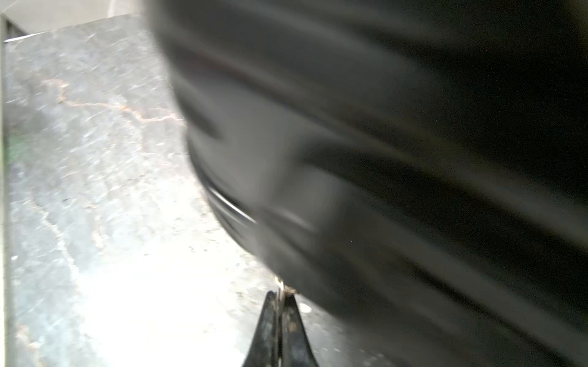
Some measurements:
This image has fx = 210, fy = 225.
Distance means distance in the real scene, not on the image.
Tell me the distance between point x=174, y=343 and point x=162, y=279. 4.7 centimetres
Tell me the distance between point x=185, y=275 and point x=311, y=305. 11.2 centimetres
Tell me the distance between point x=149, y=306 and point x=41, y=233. 12.6 centimetres
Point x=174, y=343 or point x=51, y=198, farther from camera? point x=51, y=198
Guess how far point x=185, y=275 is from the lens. 18.0 centimetres
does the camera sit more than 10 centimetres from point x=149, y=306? yes
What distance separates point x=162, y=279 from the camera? 17.7 centimetres
